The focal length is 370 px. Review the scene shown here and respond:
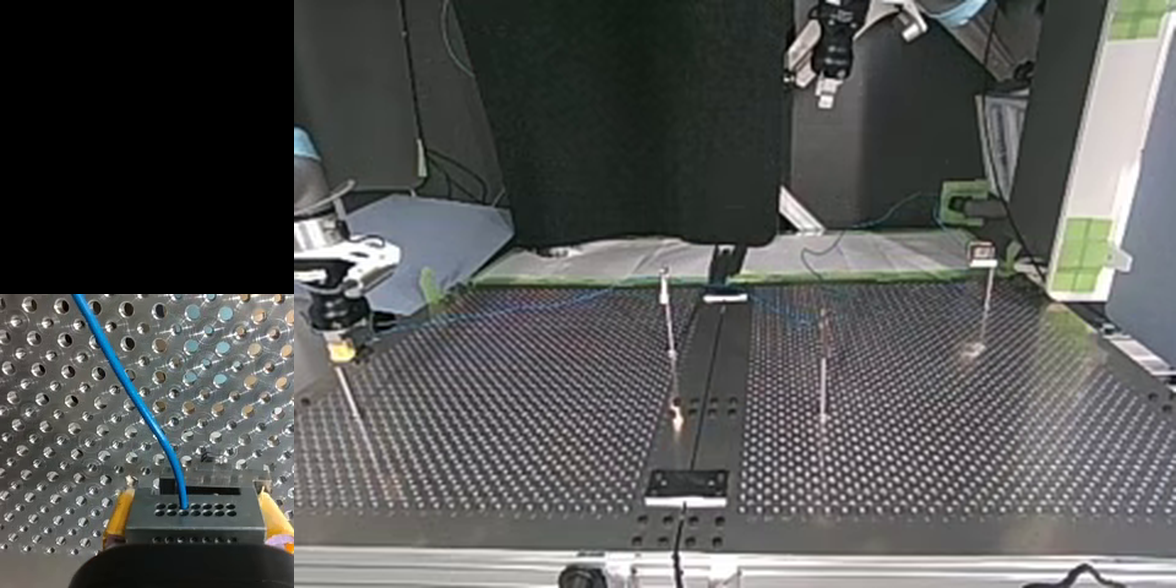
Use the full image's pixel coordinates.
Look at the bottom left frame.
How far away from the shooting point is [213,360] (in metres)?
0.23

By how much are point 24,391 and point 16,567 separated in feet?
0.53

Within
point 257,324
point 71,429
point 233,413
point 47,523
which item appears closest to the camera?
point 257,324

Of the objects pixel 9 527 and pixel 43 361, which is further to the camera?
pixel 9 527

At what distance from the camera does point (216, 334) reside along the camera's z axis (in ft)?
0.74

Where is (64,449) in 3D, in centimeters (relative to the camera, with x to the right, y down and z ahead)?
(-5.9, 0.6, 27.6)

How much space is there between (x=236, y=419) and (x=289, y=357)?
52mm

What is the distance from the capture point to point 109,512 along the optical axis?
29.3 cm

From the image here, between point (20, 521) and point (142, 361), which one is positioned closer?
point (142, 361)

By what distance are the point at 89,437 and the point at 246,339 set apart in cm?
12.6

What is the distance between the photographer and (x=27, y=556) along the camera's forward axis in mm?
323

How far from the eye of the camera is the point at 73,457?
0.912 feet

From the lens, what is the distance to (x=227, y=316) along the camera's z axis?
22.1 cm

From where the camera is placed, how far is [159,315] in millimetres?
229

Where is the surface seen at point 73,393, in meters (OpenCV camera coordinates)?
(-0.050, -0.032, 0.258)

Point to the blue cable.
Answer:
(131, 393)

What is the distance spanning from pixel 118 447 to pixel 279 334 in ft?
0.44

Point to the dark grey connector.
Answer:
[195,522]

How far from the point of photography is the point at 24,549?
32.3 centimetres
